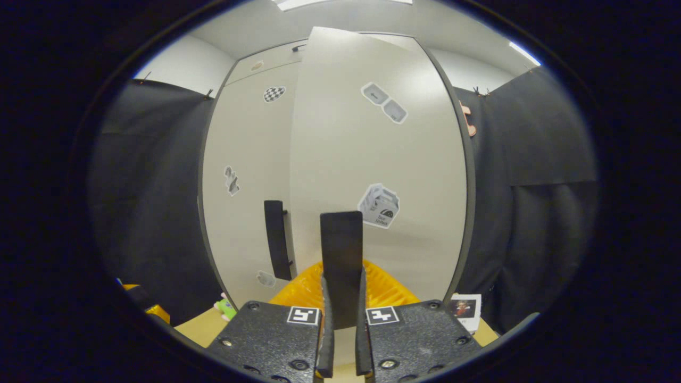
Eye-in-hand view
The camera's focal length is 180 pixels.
Seen from the camera, the spot at (367, 156) lies further off than the spot at (357, 259) by about 8cm.
Along the camera's viewing axis, the spot at (384, 286) is 9cm out.
In this image, the depth of the spot at (474, 266) is roughly 71cm.
Comparing the spot at (377, 294) and the spot at (291, 118), the more distant object is the spot at (291, 118).
In camera coordinates, the spot at (371, 284) has a depth of 9cm.
The actual distance between the spot at (384, 286) and the spot at (474, 266) is close to 107cm.
As the crow flies, the spot at (377, 294) to the spot at (367, 156) is 16cm.
